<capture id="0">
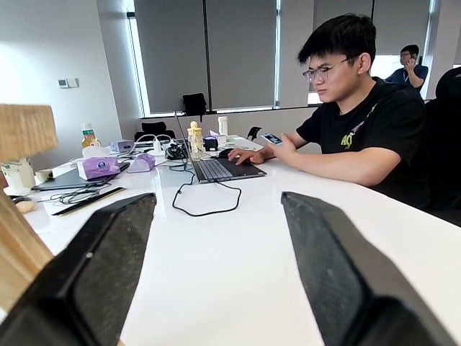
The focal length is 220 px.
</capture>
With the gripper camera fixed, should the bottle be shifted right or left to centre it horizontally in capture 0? right
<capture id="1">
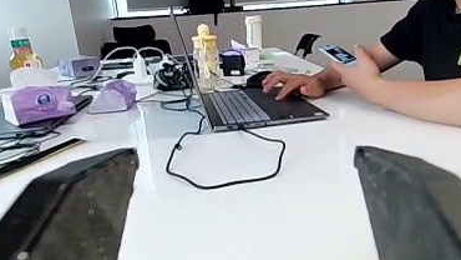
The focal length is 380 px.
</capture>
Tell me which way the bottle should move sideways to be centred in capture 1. right
